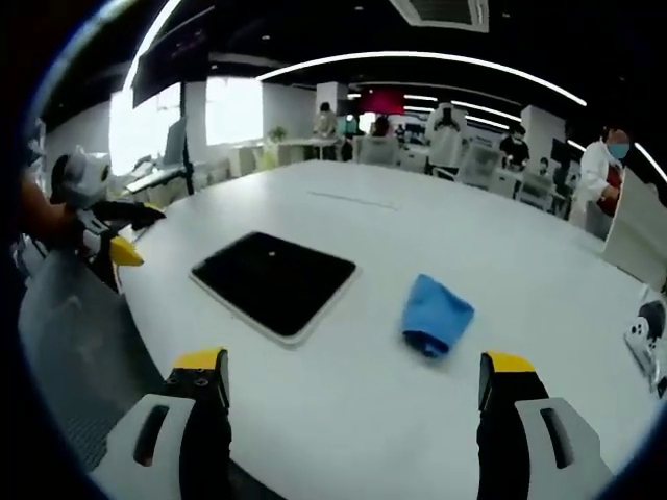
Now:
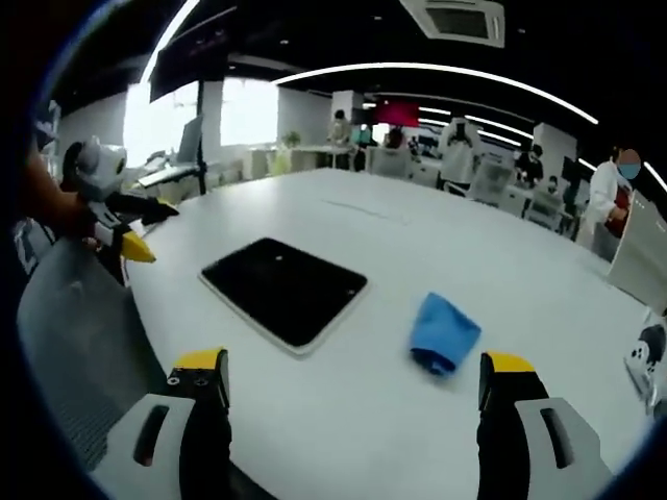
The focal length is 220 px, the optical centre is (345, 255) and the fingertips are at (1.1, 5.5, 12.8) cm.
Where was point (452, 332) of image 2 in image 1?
[445, 313]
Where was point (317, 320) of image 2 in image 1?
[308, 309]
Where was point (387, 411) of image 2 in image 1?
[381, 397]
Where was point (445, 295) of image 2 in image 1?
[437, 277]
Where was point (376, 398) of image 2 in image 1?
[370, 384]
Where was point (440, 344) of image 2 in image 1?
[433, 326]
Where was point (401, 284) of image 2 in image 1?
[391, 269]
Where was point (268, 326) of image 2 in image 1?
[258, 318]
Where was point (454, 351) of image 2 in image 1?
[448, 332]
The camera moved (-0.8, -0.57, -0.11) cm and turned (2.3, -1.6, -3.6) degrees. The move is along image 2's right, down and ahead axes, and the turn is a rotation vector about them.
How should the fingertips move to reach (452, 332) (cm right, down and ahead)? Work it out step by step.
In image 1: (445, 313)
Lens distortion: too large to triangulate
Estimated depth ≈ 21.3 cm
Right of the camera ≈ 11.9 cm
Down from the camera ≈ 8.5 cm
Offset = (right, down, depth) - fingertips = (11.9, 8.5, 21.3) - (1.1, 5.5, 12.8) = (10.8, 3.0, 8.5) cm
If I closed now, would that point be between the fingertips? no
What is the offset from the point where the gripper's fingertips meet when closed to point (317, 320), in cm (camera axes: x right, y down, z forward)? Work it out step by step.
In image 1: (308, 309)
Lens distortion: small
With the camera's turn undone = (308, 309) rotated by (-2.3, 1.6, 3.6) degrees = (310, 316)
Parallax in x = 310 - 317 = -7 px, too small to triangulate
Estimated depth ≈ 24.3 cm
Right of the camera ≈ -3.2 cm
Down from the camera ≈ 7.5 cm
Offset = (right, down, depth) - fingertips = (-3.2, 7.5, 24.3) - (1.1, 5.5, 12.8) = (-4.3, 2.0, 11.5) cm
If I closed now, would that point be between the fingertips? no
